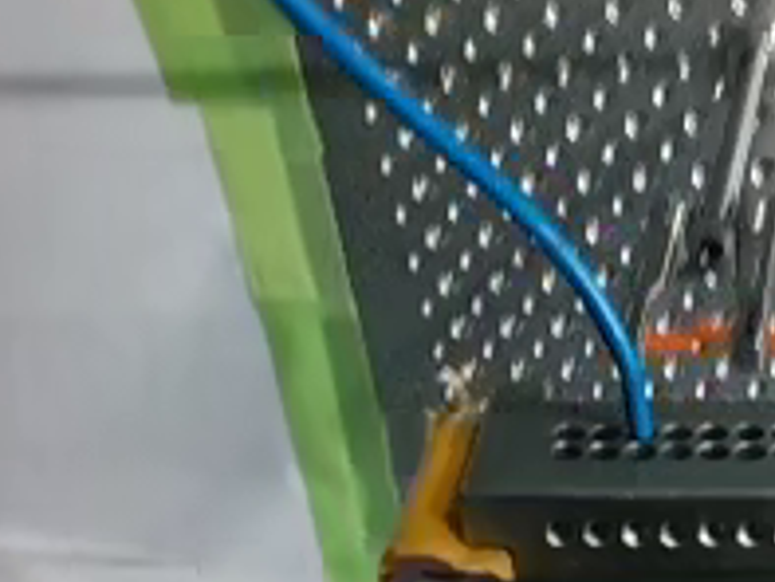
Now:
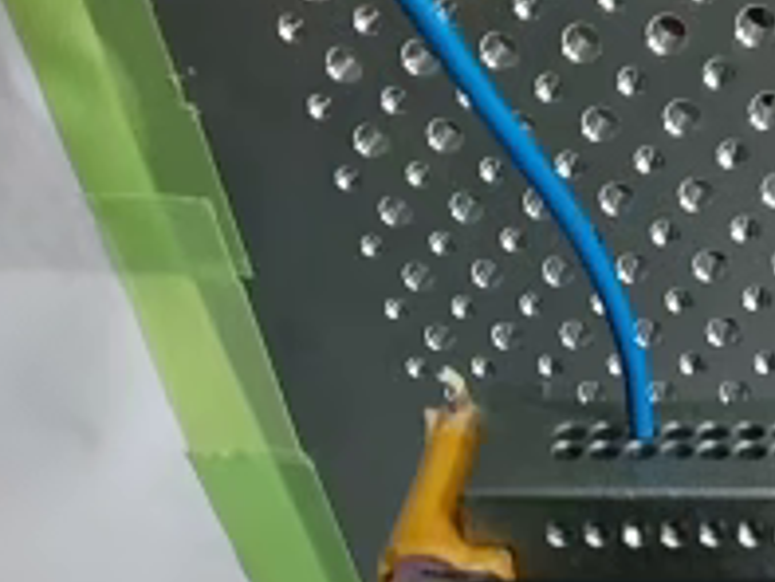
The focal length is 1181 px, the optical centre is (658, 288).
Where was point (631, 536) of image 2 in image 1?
moved
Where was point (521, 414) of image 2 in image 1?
on the gripper
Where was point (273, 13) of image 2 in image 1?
hidden
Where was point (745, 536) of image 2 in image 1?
moved
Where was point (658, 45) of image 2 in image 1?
hidden
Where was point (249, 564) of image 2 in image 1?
out of view
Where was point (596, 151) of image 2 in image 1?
hidden
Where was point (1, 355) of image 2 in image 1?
out of view
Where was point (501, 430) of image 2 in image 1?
on the gripper
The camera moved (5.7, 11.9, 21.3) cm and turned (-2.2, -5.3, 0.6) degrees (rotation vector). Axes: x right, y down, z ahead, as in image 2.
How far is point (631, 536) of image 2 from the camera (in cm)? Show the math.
Same point in image 1: it moved, so can't triangulate
Estimated depth ≈ 11.5 cm
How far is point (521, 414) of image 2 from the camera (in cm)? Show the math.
Same point in image 1: it moves with the camera, so can't triangulate
Estimated depth ≈ 12.7 cm
